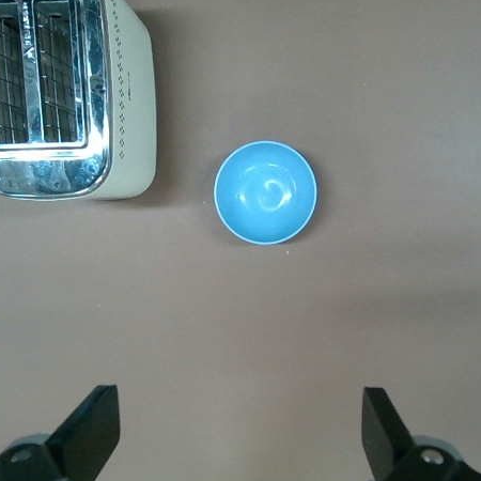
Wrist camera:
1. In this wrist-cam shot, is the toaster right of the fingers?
nope
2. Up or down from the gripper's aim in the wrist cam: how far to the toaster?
241 mm up
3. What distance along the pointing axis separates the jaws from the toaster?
301 mm
